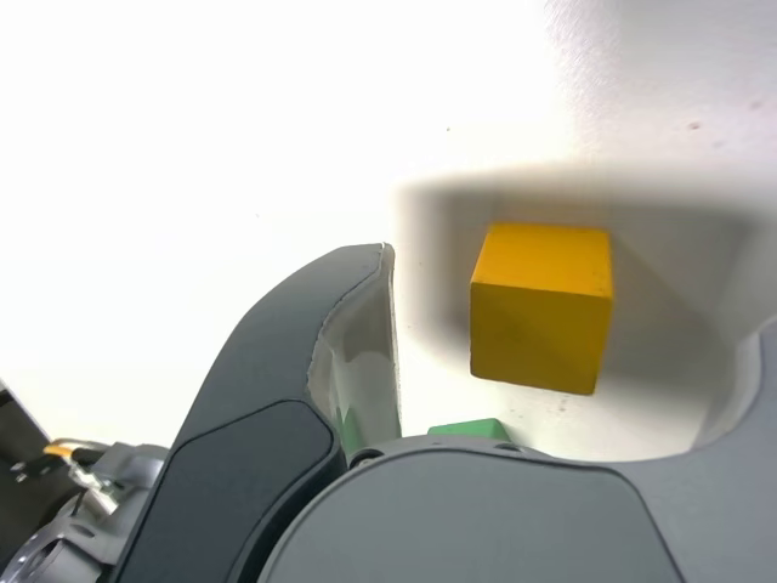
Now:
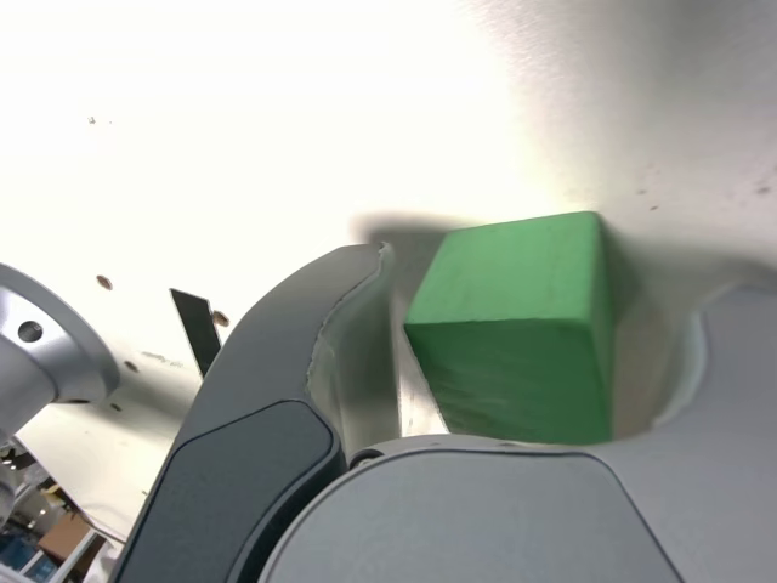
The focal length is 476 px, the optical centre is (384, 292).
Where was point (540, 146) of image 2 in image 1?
[458, 392]
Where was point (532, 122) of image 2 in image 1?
[450, 384]
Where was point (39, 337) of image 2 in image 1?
hidden
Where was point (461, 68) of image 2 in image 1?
[413, 365]
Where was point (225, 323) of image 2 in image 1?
hidden
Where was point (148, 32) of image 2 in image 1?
hidden
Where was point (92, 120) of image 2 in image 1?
hidden
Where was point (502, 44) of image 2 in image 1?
[427, 358]
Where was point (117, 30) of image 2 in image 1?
hidden
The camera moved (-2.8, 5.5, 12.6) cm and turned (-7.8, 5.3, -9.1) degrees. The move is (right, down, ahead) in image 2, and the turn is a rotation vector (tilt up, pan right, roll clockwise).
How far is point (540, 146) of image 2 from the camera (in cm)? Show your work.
In image 1: (458, 392)
Lens distortion: small
Without the rotation = (458, 392) rotated by (7.8, -5.3, 9.1) degrees = (401, 332)
Disparity in y = 332 - 146 = 186 px
Pixels from centre = 332 - 292 = 40 px
Depth = (focal length * move down - pixels from centre * move ahead) / disparity = (476 * 5.5 - 40 * 12.6) / 186 = (2618 - 504) / 186 = 2114 / 186 = 11.4 cm
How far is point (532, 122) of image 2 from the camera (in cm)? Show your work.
In image 1: (450, 384)
Lens distortion: small
Without the rotation = (450, 384) rotated by (7.8, -5.3, 9.1) degrees = (395, 323)
Disparity in y = 323 - 122 = 201 px
Pixels from centre = 323 - 292 = 31 px
Depth = (focal length * move down - pixels from centre * move ahead) / disparity = (476 * 5.5 - 31 * 12.6) / 201 = (2618 - 390.6) / 201 = 2227.4 / 201 = 11.1 cm
